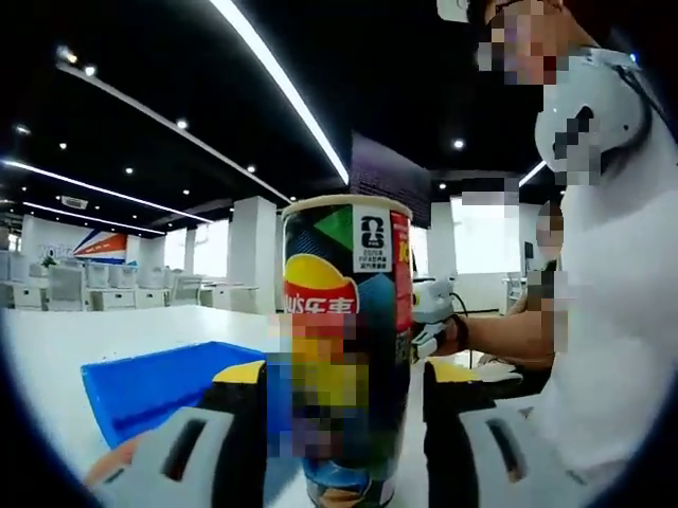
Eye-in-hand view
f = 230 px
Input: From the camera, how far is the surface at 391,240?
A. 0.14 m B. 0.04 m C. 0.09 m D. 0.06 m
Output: C
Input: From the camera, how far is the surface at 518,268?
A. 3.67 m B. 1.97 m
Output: A
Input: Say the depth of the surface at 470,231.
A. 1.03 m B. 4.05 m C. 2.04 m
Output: B
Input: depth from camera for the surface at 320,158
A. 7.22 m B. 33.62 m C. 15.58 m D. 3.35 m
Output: D
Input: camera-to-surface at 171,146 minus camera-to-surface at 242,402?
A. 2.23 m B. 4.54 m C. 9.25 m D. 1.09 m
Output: A
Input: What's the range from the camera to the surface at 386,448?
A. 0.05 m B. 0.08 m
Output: B
